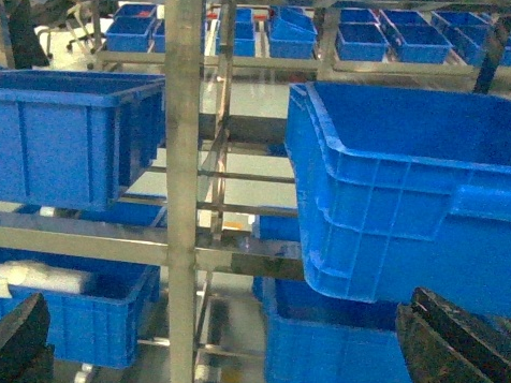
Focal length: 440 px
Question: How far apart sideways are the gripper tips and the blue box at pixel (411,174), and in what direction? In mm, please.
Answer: Right 188 mm

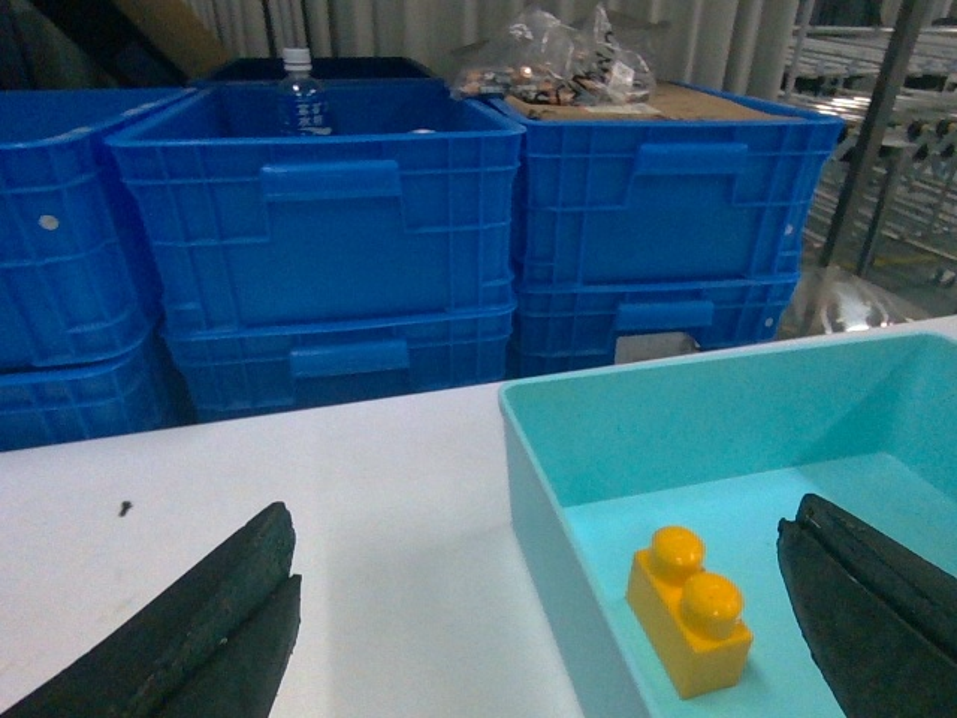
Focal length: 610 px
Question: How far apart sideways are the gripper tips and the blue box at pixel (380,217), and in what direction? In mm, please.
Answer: Left 99 mm

